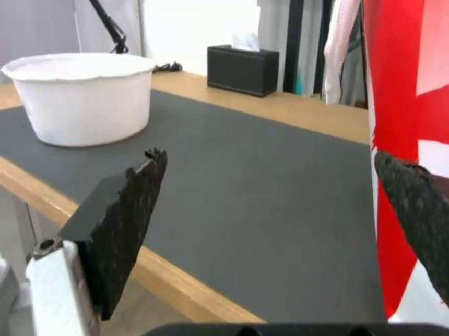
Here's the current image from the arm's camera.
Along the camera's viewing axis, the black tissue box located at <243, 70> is seven hundred fifty-nine millimetres out.
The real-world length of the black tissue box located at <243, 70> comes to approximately two hundred twenty-seven millimetres.
